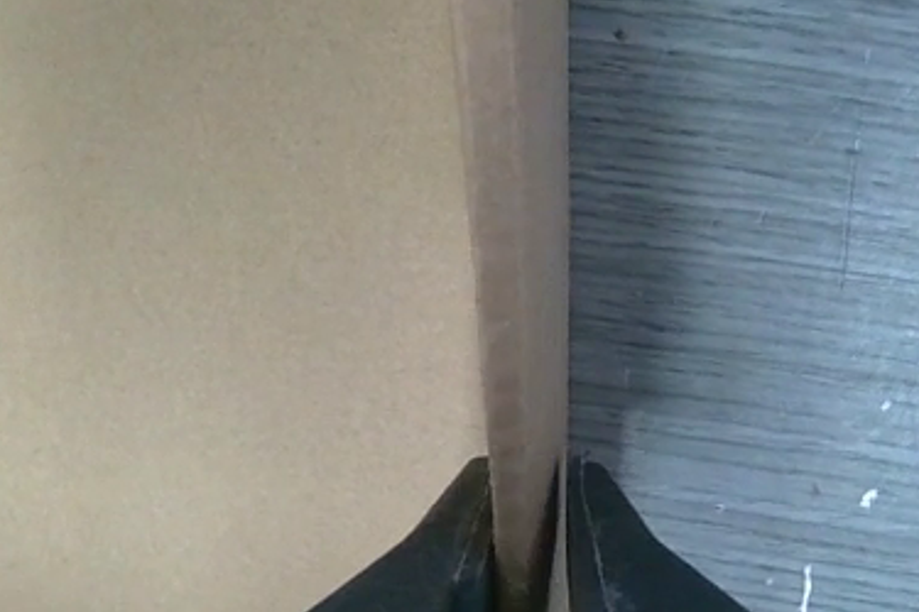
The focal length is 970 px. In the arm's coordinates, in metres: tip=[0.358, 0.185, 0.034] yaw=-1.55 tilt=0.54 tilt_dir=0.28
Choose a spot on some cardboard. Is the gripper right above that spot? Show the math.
Cardboard: pixel (172, 77)
Where the gripper would land: (550, 419)
Offset right in the image: about -0.060 m
Offset up in the image: about 0.057 m
Image right, in the arm's axes = (cos(yaw), sin(yaw)) = (cos(-1.55), sin(-1.55)) = (0.021, -1.000)
Image up, in the arm's axes = (-sin(yaw), cos(yaw)) = (1.000, 0.021)
Move = offset right * image right + offset up * image up = -0.060 * (0.021, -1.000) + 0.057 * (1.000, 0.021) = (0.056, 0.061) m
Goal = tip + move = (0.358, 0.185) + (0.056, 0.061) = (0.414, 0.246) m
Length of the move = sqrt(0.056^2 + 0.061^2) = 0.083 m
Lined up (within 0.02 m)? 0.083 >= 0.02, so no
